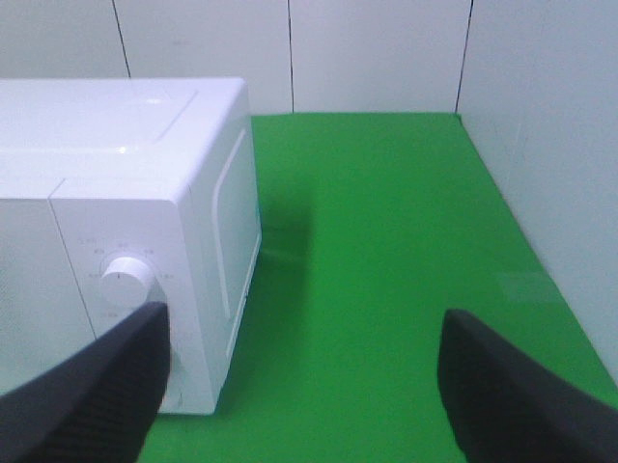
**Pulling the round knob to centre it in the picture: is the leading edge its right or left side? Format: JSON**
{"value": "right"}

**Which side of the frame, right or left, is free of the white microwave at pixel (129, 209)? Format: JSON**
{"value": "right"}

